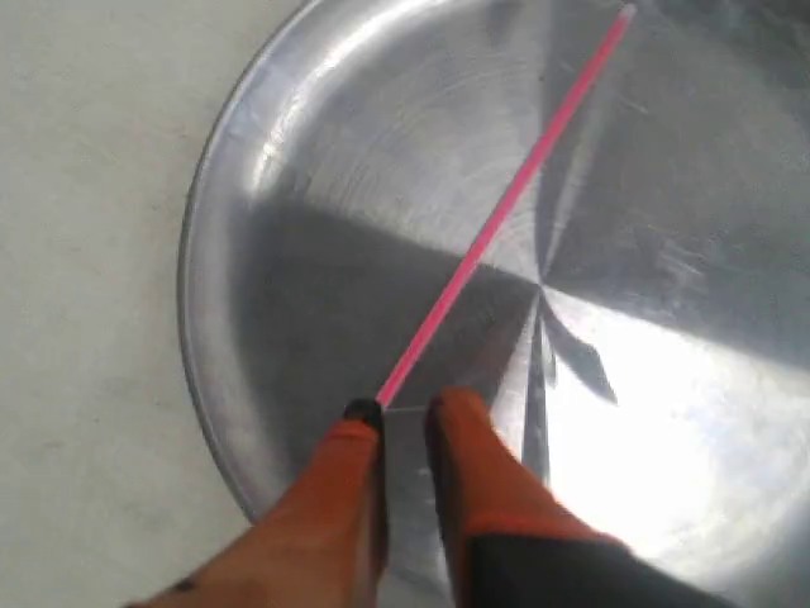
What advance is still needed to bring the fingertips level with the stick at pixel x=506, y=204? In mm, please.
It's 125mm.
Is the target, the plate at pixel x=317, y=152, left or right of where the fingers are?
Confirmed: left.
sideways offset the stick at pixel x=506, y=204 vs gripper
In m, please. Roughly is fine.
Around 0.04m right.
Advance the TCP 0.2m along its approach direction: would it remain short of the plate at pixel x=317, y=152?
no
